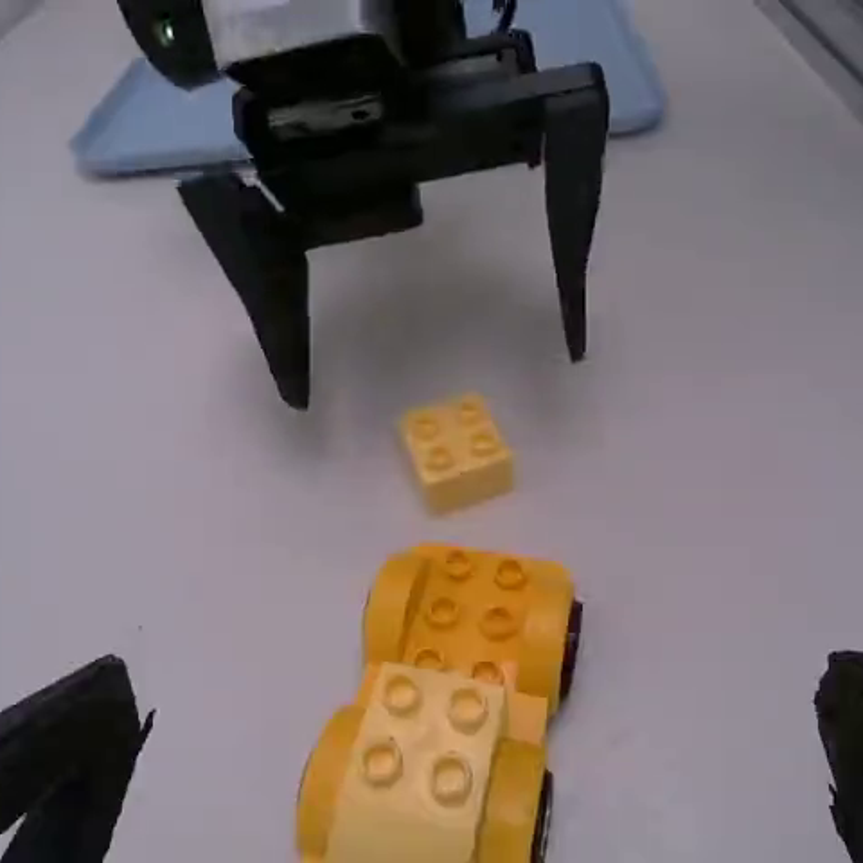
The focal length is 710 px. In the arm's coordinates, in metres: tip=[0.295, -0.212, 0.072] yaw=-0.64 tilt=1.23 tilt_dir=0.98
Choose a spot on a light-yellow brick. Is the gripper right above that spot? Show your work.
Light-yellow brick: at (410, 765)
Spot straight below the gripper: (528, 850)
Offset right in the image ≈ -0.025 m
Offset up in the image ≈ 0.016 m
Image right, in the arm's axes = (cos(yaw), sin(yaw)) = (cos(-0.64), sin(-0.64)) = (0.802, -0.597)
Image up, in the arm's axes = (-sin(yaw), cos(yaw)) = (0.597, 0.802)
Move = offset right * image right + offset up * image up = -0.025 * (0.802, -0.597) + 0.016 * (0.597, 0.802) = (-0.010, 0.028) m
Goal = tip + move = (0.295, -0.212) + (-0.010, 0.028) = (0.285, -0.184) m
Distance to move = sqrt((-0.010)^2 + 0.028^2) = 0.030 m
Lined up (within 0.02 m)? 0.030 >= 0.02, so no
